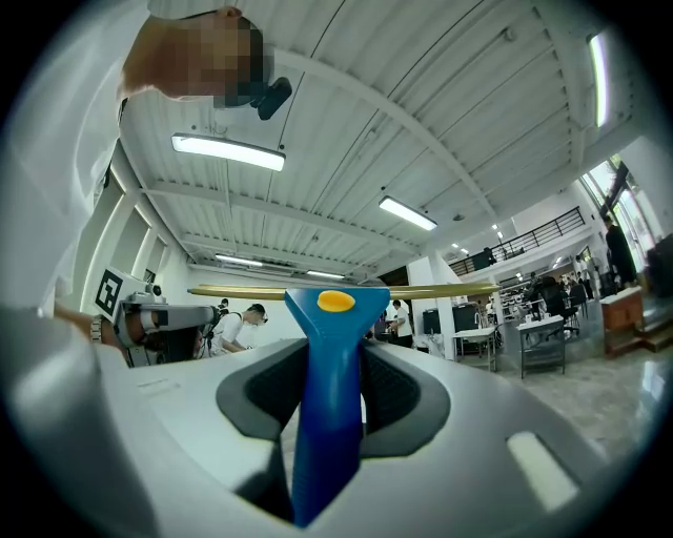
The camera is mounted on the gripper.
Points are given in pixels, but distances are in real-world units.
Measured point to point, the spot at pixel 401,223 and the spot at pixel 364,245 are 1.12 m apart.
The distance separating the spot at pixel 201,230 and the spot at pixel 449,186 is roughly 4.96 m.
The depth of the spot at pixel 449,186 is 1.95 m.
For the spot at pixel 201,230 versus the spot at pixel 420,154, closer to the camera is the spot at pixel 420,154.
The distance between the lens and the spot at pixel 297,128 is 1.31 m.
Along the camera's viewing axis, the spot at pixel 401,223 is 2.92 m out.
